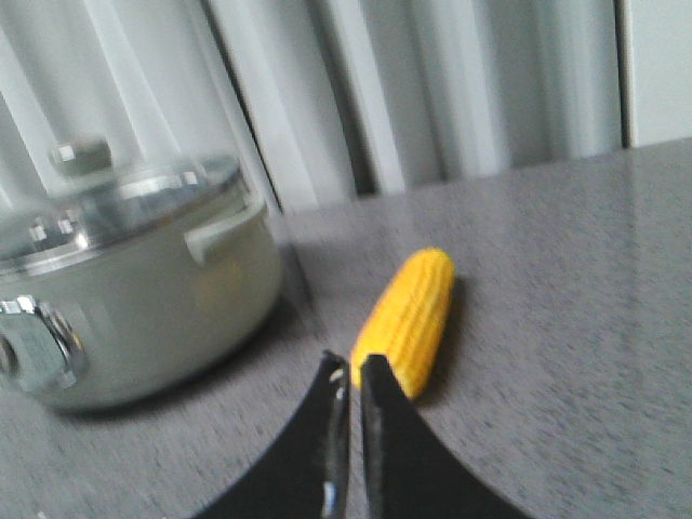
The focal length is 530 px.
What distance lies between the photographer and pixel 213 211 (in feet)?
1.259

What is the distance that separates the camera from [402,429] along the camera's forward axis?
8.2 cm

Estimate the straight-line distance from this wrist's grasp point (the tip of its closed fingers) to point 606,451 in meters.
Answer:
0.217

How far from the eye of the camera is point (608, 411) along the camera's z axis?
0.296m

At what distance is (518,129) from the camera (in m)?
0.670

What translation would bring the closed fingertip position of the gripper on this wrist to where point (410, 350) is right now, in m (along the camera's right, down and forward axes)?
(0.037, 0.032, 0.212)

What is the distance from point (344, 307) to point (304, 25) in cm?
38.6

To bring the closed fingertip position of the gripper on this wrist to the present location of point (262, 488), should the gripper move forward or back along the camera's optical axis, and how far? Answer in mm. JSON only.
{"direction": "back", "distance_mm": 49}

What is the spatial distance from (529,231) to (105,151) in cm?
38.3

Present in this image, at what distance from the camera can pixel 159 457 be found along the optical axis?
1.168 ft

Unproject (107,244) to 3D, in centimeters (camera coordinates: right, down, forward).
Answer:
(-15.5, -0.2, 34.1)

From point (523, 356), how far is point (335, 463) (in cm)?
30.2

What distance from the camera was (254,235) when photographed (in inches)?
16.42

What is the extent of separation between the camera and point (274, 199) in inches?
29.99

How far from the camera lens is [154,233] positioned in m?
0.351

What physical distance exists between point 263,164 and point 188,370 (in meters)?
0.411

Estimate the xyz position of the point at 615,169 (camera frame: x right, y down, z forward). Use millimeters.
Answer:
(287, -86, 578)

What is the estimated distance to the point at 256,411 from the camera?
0.373 meters

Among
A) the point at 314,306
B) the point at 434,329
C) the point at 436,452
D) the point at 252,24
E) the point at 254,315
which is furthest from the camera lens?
the point at 252,24

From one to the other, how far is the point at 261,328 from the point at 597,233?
309mm

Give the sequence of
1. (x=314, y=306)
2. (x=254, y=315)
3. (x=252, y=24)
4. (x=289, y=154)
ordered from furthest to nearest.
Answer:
(x=289, y=154)
(x=252, y=24)
(x=314, y=306)
(x=254, y=315)

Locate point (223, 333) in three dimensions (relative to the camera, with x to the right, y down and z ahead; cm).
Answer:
(-9.5, 6.4, 39.7)

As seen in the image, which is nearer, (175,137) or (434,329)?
(434,329)

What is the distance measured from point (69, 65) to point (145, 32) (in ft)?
0.534

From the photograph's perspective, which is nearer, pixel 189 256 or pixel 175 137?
pixel 189 256

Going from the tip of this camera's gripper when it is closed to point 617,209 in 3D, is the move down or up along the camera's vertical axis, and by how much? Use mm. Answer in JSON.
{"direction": "up", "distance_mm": 68}

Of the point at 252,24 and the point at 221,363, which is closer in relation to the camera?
the point at 221,363
